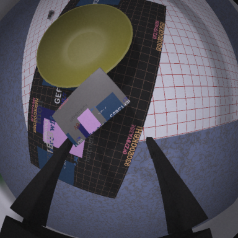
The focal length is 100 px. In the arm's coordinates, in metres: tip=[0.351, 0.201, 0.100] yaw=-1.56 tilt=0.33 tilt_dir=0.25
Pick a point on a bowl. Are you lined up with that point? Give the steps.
Bowl: pixel (83, 44)
Going straight down, the gripper lands at: (114, 127)
Gap right in the picture ≈ -0.060 m
Gap up in the picture ≈ 0.167 m
Picture right, in the arm's axes = (cos(yaw), sin(yaw)) = (cos(-1.56), sin(-1.56)) = (0.011, -1.000)
Picture up, in the arm's axes = (-sin(yaw), cos(yaw)) = (1.000, 0.011)
Move = gap right × picture right + gap up × picture up = -0.060 × (0.011, -1.000) + 0.167 × (1.000, 0.011) = (0.166, 0.062) m
Target = tip + move = (0.351, 0.201) + (0.166, 0.062) = (0.517, 0.263) m
Distance to move = √(0.166² + 0.062²) = 0.177 m
Lined up (within 0.02 m)? 0.177 ≥ 0.02, so no
